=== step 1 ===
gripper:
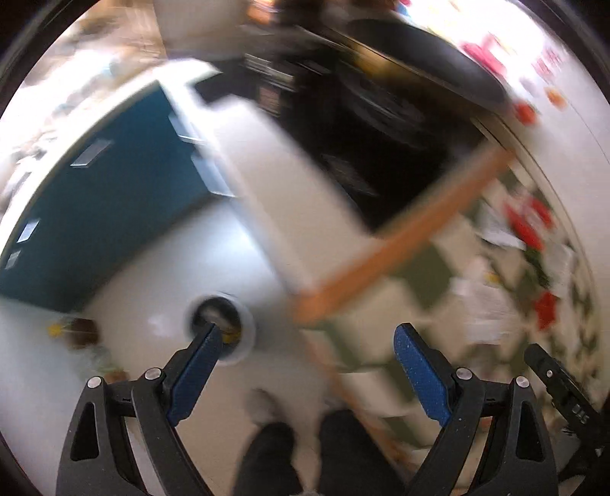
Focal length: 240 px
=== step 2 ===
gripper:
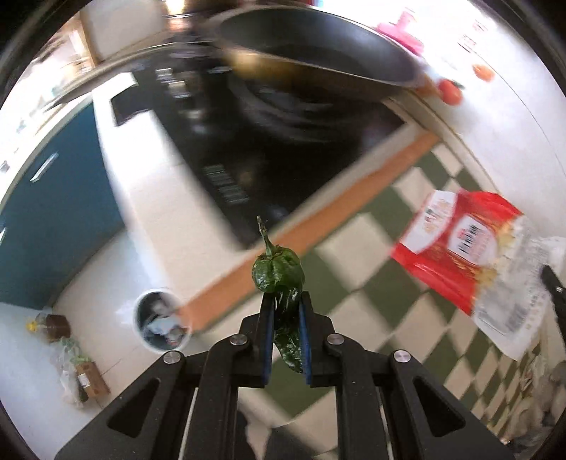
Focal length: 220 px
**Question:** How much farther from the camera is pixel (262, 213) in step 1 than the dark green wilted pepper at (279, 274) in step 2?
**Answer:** 0.158 m

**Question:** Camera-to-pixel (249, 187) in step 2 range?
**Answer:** 0.288 m

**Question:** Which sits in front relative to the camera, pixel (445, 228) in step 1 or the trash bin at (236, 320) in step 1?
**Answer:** Pixel (445, 228) in step 1

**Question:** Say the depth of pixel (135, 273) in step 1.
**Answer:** 0.977 m

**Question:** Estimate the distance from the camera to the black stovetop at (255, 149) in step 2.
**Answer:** 0.309 m

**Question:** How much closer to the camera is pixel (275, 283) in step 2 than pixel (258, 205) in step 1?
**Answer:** 0.164 m

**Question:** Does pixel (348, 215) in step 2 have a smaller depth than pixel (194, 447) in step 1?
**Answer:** Yes

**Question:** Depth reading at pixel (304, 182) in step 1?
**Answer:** 0.285 m

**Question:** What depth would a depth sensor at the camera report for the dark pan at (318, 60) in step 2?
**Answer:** 0.322 m

